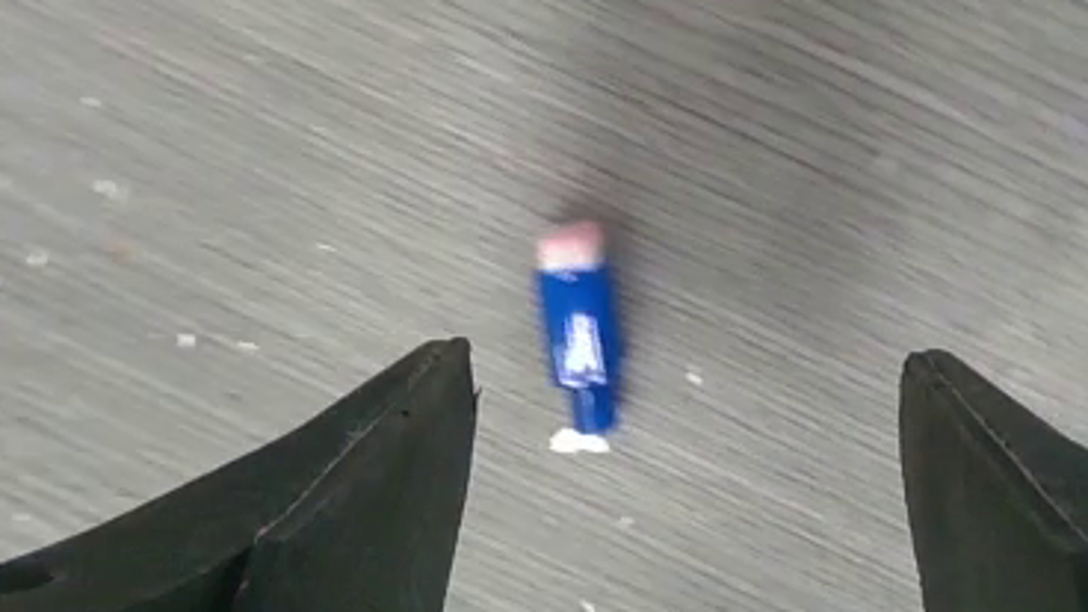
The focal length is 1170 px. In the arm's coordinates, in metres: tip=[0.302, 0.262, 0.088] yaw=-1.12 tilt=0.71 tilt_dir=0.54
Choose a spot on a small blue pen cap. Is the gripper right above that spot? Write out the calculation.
Small blue pen cap: at (575, 258)
Where the gripper would land: (719, 259)
Gap right in the picture: about -0.027 m
Gap up in the picture: about 0.001 m
Picture right, in the arm's axes = (cos(yaw), sin(yaw)) = (cos(-1.12), sin(-1.12)) = (0.436, -0.900)
Picture up, in the arm's axes = (-sin(yaw), cos(yaw)) = (0.900, 0.436)
Move = gap right * picture right + gap up * picture up = -0.027 * (0.436, -0.900) + 0.001 * (0.900, 0.436) = (-0.011, 0.025) m
Target = tip + move = (0.302, 0.262) + (-0.011, 0.025) = (0.291, 0.287) m
Length of the move = sqrt((-0.011)^2 + 0.025^2) = 0.027 m
Lined up (within 0.02 m)? 0.027 >= 0.02, so no
